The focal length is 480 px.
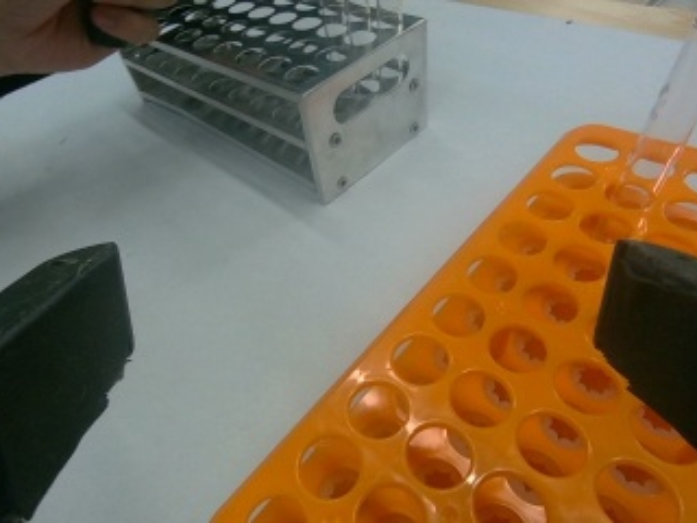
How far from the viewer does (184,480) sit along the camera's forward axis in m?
0.19

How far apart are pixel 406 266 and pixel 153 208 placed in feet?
0.58

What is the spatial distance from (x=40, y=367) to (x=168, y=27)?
335 millimetres

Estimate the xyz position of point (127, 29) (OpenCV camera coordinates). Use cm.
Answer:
(-11.5, -12.1, 24.0)

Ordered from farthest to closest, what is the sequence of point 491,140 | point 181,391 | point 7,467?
point 491,140, point 181,391, point 7,467

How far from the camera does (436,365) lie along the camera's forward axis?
159mm

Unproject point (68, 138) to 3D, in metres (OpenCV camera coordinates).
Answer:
(-0.239, -0.105, 0.392)

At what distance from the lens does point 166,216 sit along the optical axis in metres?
0.30

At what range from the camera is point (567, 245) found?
18.1 cm

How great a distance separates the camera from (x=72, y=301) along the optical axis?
6.9 centimetres

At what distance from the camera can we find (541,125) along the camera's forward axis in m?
0.32

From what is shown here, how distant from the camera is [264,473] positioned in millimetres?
139

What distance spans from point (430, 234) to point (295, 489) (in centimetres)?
16.3

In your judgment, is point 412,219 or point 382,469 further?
point 412,219

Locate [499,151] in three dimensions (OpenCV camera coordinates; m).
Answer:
(0.095, -0.070, 0.303)

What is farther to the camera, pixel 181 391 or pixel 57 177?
pixel 57 177

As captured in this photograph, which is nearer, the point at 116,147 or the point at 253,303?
the point at 253,303

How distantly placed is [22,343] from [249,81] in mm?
235

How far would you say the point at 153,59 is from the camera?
1.176 ft

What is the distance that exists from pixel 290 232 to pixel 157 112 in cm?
21.0

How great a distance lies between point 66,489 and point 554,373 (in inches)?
7.75

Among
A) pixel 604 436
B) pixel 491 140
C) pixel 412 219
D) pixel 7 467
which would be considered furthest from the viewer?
pixel 491 140

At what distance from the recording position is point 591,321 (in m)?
0.16
